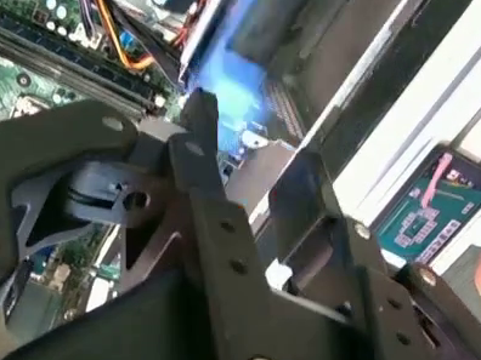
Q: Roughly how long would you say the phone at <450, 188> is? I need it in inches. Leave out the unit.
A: 5
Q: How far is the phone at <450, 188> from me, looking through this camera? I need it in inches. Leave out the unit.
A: 18
